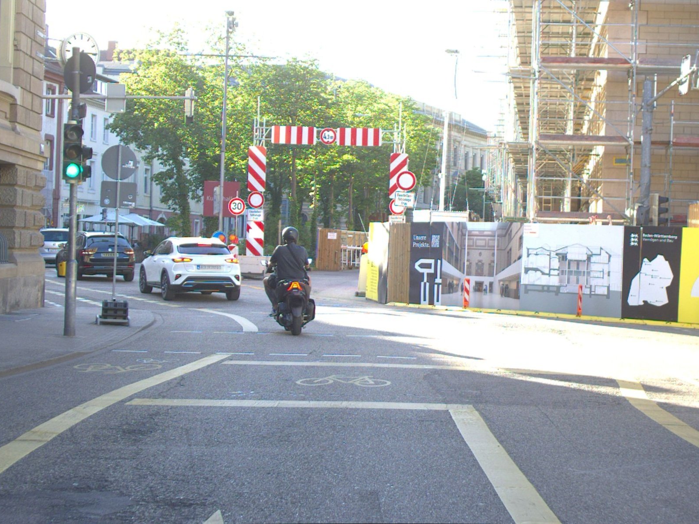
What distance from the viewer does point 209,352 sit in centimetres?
2037

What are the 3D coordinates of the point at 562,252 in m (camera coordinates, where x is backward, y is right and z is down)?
(-32.62, 4.64, -0.21)

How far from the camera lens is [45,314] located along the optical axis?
27.8m

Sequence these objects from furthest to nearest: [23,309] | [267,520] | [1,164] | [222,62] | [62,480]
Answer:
[222,62]
[23,309]
[1,164]
[62,480]
[267,520]

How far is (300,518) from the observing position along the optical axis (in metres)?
8.45

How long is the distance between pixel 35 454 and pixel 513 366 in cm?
1006

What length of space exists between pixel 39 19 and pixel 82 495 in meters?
20.6

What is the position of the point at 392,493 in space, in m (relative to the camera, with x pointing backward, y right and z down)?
(-9.18, 0.27, 1.41)

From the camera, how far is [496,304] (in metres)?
33.8

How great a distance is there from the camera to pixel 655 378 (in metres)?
18.6

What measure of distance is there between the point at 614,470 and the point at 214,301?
2637 centimetres

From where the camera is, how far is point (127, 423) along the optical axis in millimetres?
12416

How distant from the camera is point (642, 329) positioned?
1193 inches

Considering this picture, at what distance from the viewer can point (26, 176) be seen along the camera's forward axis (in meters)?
27.8

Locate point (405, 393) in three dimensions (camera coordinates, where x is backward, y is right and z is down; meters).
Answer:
(-15.31, 0.57, 1.33)

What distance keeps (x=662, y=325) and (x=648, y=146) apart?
29.5ft

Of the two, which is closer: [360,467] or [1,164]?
[360,467]

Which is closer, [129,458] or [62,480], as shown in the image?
[62,480]

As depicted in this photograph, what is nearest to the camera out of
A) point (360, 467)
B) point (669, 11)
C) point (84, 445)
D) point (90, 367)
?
point (360, 467)

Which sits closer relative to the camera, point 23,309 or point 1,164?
point 1,164

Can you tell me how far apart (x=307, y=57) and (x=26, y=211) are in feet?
143

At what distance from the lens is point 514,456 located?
35.8 feet

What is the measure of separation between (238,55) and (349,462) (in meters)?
65.9
